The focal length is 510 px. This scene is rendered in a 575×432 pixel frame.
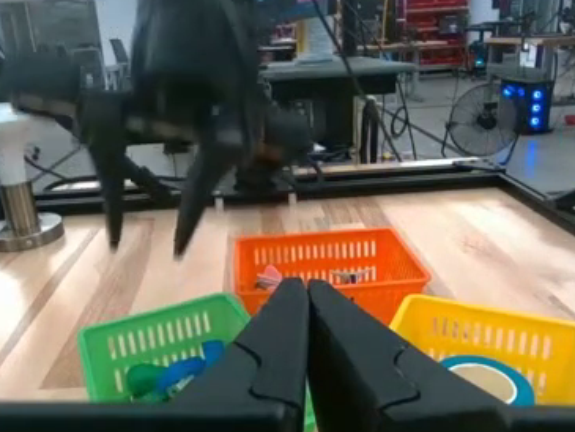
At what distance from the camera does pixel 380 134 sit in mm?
1645

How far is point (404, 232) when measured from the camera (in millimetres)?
634

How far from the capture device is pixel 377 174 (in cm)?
82.4

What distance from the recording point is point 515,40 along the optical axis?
379.5cm

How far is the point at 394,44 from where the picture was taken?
4101 mm

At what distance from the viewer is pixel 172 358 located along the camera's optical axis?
37.0 cm

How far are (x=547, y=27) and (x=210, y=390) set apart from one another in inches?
181.84

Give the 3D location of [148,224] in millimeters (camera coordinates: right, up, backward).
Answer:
(-192, -12, -697)

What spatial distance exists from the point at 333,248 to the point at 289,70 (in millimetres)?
796

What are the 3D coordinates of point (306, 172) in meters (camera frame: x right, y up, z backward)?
(0.028, 0.069, -0.813)

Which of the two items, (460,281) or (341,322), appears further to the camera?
(460,281)

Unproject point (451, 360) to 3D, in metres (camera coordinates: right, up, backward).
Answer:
(0.109, -0.097, -0.349)

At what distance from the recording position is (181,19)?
26.1 cm

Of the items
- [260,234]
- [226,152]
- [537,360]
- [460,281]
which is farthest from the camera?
[260,234]

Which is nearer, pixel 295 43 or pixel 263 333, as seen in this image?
pixel 263 333

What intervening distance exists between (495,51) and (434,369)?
4.550 metres

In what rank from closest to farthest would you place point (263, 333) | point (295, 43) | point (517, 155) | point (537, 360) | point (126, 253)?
point (263, 333), point (537, 360), point (126, 253), point (295, 43), point (517, 155)

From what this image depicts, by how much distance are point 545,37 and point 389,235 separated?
3.834 metres

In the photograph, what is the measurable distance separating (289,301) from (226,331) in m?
0.300

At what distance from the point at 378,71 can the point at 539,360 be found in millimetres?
927

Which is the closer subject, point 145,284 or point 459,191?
point 145,284

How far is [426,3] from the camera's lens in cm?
409.8

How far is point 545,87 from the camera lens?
11.867 feet
